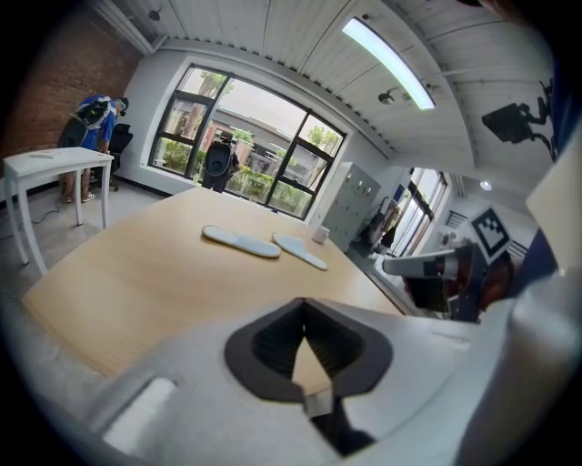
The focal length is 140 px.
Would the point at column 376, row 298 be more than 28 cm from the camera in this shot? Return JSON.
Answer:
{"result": true}
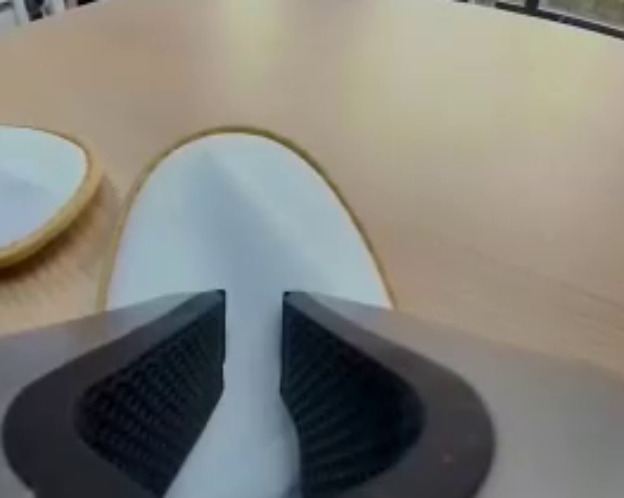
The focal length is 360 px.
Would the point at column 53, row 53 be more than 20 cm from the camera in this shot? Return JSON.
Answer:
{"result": true}
